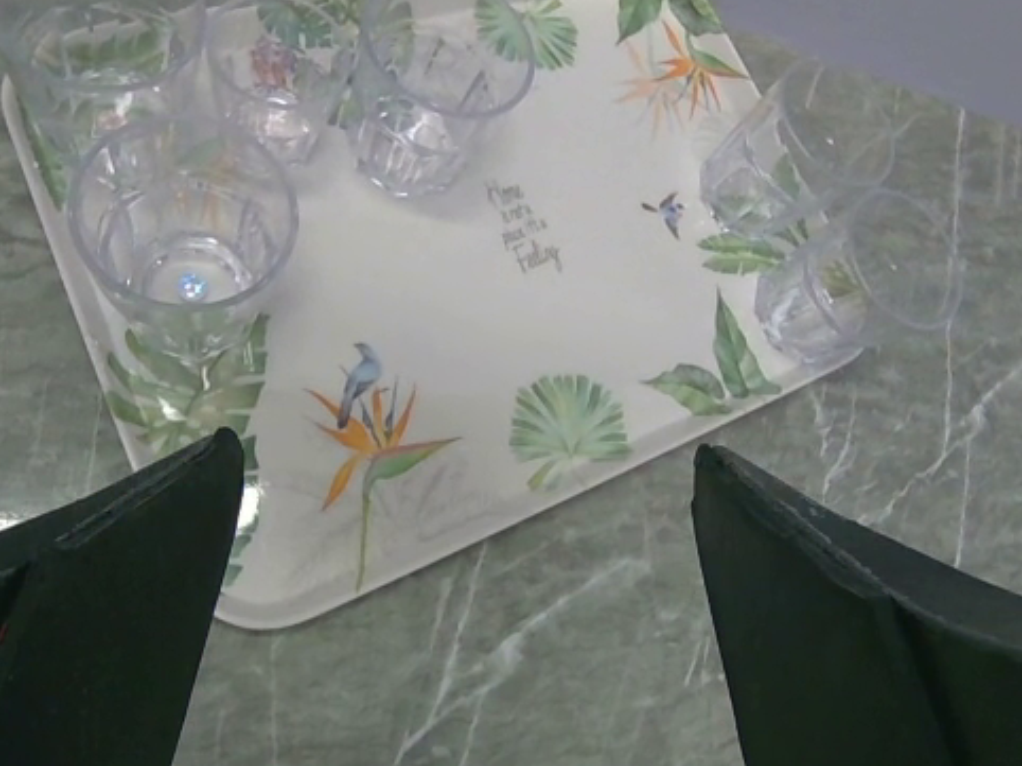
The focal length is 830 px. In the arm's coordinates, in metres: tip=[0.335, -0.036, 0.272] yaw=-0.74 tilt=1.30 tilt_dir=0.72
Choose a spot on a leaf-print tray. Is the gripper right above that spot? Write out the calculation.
Leaf-print tray: pixel (480, 351)
Where the gripper would land: (277, 604)
Gap right in the picture ~ 0.089 m
Gap up in the picture ~ 0.134 m
Picture right, in the arm's axes = (cos(yaw), sin(yaw)) = (cos(-0.74), sin(-0.74)) = (0.738, -0.674)
Picture up, in the arm's axes = (-sin(yaw), cos(yaw)) = (0.674, 0.738)
Move = gap right * picture right + gap up * picture up = 0.089 * (0.738, -0.674) + 0.134 * (0.674, 0.738) = (0.156, 0.039) m
Goal = tip + move = (0.335, -0.036) + (0.156, 0.039) = (0.491, 0.003) m
Distance to move = sqrt(0.156**2 + 0.039**2) = 0.161 m
Lined up (within 0.02 m)? 0.161 >= 0.02, so no
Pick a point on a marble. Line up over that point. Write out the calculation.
Marble: pixel (522, 705)
Where the gripper would land: (277, 604)
Gap right in the picture ~ 0.120 m
Gap up in the picture ~ -0.039 m
Picture right, in the arm's axes = (cos(yaw), sin(yaw)) = (cos(-0.74), sin(-0.74)) = (0.738, -0.674)
Picture up, in the arm's axes = (-sin(yaw), cos(yaw)) = (0.674, 0.738)
Move = gap right * picture right + gap up * picture up = 0.120 * (0.738, -0.674) + (-0.039) * (0.674, 0.738) = (0.062, -0.110) m
Goal = tip + move = (0.335, -0.036) + (0.062, -0.110) = (0.397, -0.146) m
Distance to move = sqrt(0.062**2 + (-0.110)**2) = 0.126 m
Lined up before the move (within 0.02 m)? 0.126 >= 0.02, so no
